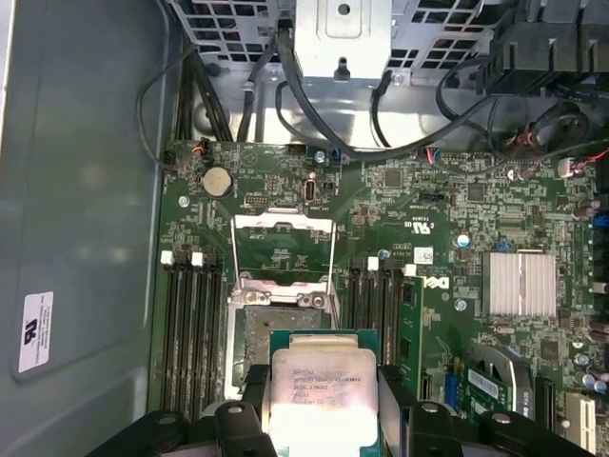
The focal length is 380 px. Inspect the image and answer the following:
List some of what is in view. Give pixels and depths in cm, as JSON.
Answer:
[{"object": "cpu", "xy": [322, 390], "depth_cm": 15.4}]

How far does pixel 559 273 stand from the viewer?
257mm

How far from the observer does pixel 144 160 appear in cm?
24.2

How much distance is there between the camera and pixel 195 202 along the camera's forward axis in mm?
266

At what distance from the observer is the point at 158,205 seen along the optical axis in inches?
10.40

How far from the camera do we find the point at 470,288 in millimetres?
258

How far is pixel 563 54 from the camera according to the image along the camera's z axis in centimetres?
19.1

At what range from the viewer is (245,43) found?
25.4cm

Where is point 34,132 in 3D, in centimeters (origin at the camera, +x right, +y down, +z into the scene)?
(-10.0, -3.7, 14.0)

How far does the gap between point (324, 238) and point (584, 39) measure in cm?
18.0

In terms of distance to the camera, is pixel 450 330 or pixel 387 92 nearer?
pixel 450 330

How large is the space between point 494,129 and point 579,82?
7.5 centimetres

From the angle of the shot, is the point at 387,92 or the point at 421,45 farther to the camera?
the point at 387,92

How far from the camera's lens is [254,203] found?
0.870 ft

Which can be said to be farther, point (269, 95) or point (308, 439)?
point (269, 95)

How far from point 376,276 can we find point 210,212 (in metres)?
0.122

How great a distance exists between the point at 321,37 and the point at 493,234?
17.4 centimetres

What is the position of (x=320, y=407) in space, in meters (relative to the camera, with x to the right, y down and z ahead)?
(0.007, 0.071, 0.152)
